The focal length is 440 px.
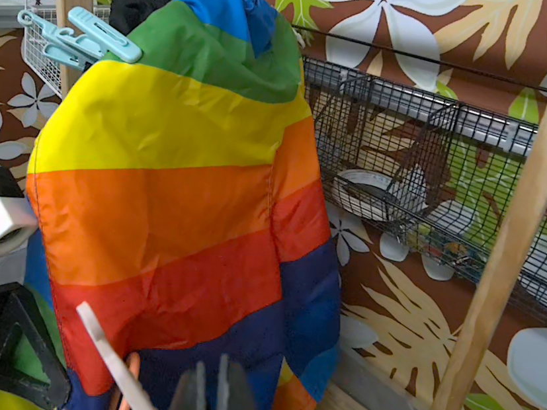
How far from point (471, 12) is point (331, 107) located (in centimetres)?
21.8

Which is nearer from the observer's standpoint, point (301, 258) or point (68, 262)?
point (68, 262)

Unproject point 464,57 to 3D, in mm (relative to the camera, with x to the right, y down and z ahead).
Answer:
(221, -166, 557)

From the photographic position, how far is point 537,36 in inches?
20.01

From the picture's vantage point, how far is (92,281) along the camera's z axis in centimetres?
30.1

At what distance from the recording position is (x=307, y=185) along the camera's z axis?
1.604 ft

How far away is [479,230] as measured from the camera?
2.012 feet

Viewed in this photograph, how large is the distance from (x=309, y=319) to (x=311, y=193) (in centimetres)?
14.3

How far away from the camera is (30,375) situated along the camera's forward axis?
12.32 inches

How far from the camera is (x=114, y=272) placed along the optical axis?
0.31m

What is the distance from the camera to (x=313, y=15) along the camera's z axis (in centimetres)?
66.1

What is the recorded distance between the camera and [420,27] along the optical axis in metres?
0.58

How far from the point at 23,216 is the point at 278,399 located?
1.370 feet

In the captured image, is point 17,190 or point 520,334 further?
point 520,334

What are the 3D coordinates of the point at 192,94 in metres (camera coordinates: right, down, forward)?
(-0.065, -0.082, 0.340)

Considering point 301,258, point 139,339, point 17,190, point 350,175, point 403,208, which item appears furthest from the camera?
point 350,175

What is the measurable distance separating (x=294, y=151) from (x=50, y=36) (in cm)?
25.9

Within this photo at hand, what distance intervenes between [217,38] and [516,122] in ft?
1.14

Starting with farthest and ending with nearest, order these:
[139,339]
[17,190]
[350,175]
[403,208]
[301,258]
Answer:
1. [350,175]
2. [403,208]
3. [301,258]
4. [139,339]
5. [17,190]

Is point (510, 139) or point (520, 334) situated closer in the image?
point (510, 139)

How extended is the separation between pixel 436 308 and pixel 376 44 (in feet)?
1.15

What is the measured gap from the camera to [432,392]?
0.73 m

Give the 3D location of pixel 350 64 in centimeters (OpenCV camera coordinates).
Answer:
(10.7, -19.1, 64.8)
